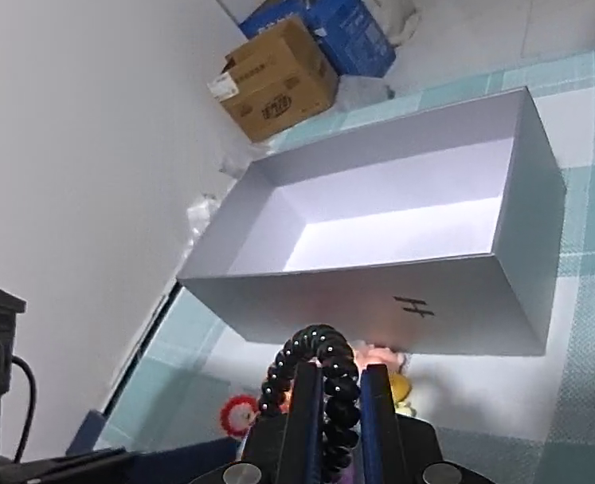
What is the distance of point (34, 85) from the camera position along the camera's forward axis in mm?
985

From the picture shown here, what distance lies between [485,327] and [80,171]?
1091 millimetres

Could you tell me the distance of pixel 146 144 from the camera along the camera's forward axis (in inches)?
47.15

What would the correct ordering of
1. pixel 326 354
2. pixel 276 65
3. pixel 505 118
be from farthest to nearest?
pixel 276 65 → pixel 505 118 → pixel 326 354

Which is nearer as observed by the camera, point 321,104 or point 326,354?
point 326,354

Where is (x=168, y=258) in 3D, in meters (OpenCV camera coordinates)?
(-0.332, 0.042, 1.233)

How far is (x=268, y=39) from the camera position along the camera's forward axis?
4.148 feet

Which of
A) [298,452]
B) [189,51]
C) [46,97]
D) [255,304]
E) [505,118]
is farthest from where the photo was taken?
[189,51]

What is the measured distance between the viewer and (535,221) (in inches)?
6.93

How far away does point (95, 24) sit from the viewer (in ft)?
3.559

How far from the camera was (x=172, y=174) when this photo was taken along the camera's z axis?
4.091 feet

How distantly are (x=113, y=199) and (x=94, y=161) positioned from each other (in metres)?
0.105

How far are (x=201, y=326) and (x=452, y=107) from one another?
22.2 centimetres

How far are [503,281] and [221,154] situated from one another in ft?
4.160

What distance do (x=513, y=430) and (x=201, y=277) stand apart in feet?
0.538

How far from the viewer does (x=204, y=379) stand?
11.66 inches

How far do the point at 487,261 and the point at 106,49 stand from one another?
47.77 inches

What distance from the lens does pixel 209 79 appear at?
1331 millimetres

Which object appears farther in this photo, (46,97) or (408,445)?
(46,97)

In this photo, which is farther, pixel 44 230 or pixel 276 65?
pixel 276 65

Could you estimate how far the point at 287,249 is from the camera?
0.329 meters

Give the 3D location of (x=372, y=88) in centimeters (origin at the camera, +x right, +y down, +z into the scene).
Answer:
(19.9, -41.8, 128.4)

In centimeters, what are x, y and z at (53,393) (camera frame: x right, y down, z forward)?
(-56.4, 34.0, 98.9)
